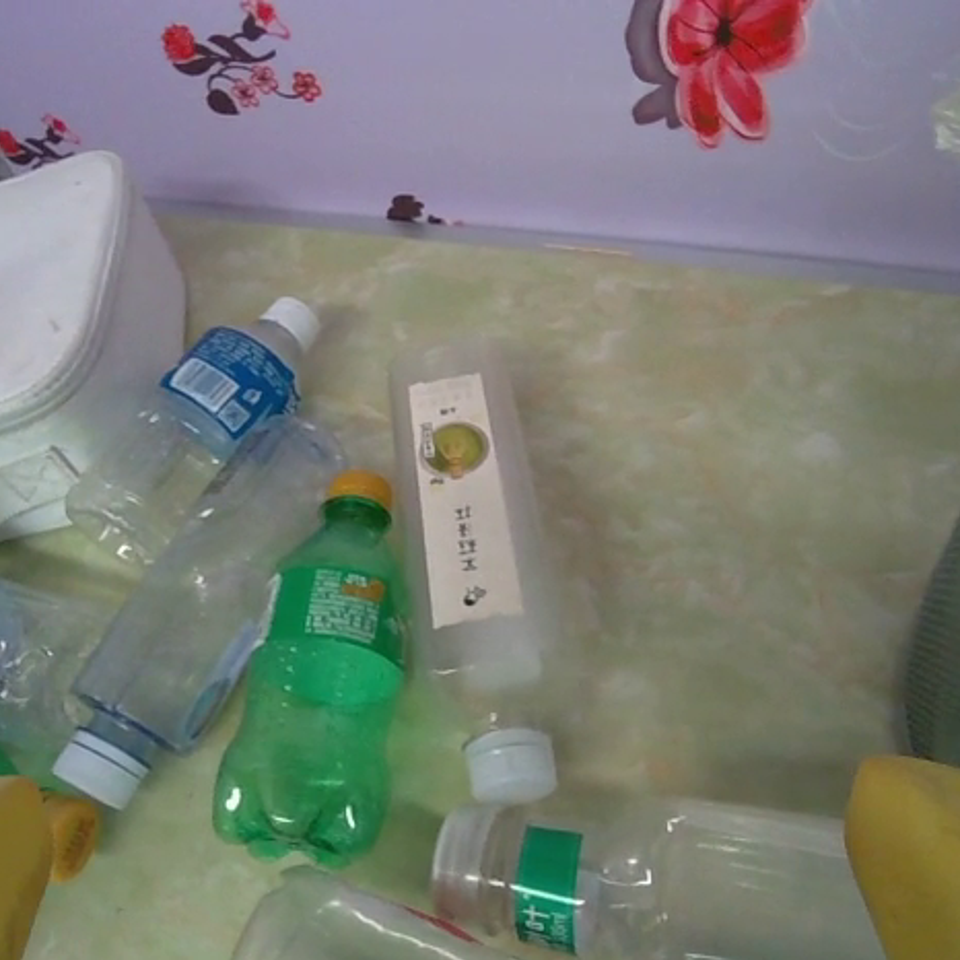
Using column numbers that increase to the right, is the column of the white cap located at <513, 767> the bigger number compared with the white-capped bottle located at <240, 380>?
yes
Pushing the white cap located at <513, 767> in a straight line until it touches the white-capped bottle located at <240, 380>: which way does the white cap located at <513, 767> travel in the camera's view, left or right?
left
